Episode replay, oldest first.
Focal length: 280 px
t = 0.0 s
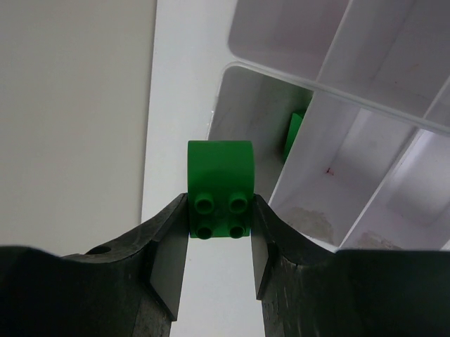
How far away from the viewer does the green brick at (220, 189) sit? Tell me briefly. The green brick at (220, 189) sits about 0.131 m away.
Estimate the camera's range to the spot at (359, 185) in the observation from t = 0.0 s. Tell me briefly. I'd estimate 0.253 m.
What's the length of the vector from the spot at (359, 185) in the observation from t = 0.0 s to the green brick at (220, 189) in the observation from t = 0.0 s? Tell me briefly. approx 0.173 m
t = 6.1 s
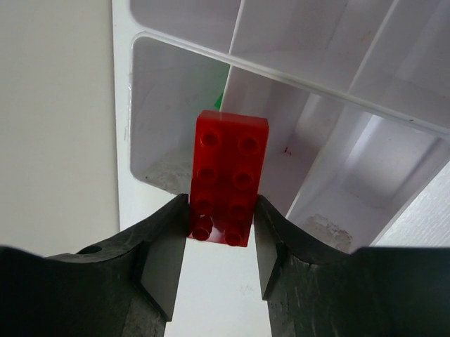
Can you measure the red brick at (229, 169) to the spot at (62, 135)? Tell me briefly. They're about 0.358 m apart.
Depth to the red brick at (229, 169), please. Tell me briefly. It's 0.130 m away.
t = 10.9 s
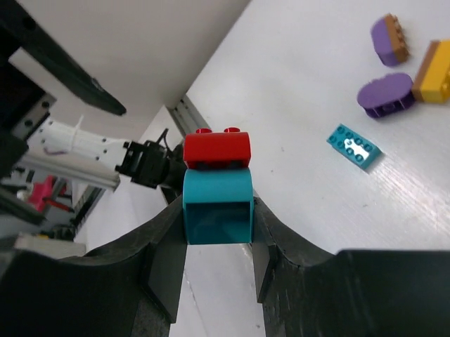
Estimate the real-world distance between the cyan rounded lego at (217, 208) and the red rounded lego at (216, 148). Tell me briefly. 0.028 m
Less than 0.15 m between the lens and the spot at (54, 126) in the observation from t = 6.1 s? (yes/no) No.
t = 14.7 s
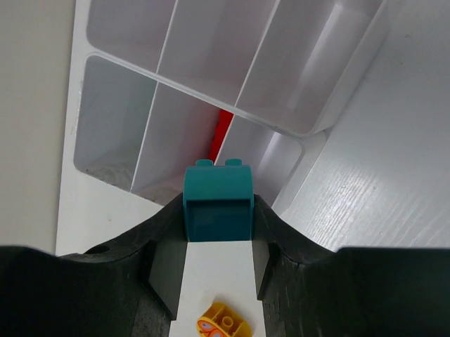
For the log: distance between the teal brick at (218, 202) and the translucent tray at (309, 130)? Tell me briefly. Roughly 0.088 m.
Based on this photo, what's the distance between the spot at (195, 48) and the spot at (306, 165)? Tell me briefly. That's roughly 0.126 m.
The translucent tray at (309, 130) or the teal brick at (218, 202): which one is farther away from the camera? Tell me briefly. I think the translucent tray.
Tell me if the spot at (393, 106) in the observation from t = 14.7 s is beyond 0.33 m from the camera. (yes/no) No.
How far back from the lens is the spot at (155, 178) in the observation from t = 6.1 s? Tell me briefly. It's about 0.189 m away.
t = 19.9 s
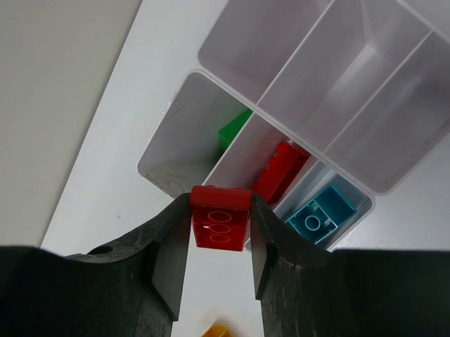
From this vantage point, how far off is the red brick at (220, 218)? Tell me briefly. Somewhere near 0.147 m.
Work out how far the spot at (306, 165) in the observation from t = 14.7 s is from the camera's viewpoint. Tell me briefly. Estimated at 0.231 m.
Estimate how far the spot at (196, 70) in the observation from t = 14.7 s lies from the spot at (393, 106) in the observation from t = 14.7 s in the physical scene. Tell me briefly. Straight line: 0.152 m.
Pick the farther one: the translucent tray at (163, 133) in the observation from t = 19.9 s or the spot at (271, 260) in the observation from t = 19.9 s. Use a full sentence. The translucent tray at (163, 133) in the observation from t = 19.9 s is farther.
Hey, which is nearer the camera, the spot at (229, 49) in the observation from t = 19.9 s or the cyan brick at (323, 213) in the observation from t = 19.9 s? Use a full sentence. That would be the spot at (229, 49) in the observation from t = 19.9 s.
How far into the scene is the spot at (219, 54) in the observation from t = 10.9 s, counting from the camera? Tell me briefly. It's 0.700 m away.
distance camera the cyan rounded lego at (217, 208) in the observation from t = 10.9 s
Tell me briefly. Roughly 0.128 m from the viewpoint.
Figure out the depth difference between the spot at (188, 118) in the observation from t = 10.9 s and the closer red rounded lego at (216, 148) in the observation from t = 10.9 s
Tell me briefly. 0.596 m behind.
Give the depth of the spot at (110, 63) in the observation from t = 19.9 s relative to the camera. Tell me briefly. It's about 0.417 m away.
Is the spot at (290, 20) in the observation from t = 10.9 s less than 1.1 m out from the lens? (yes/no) Yes.
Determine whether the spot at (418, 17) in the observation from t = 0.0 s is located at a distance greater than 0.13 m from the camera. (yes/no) Yes.
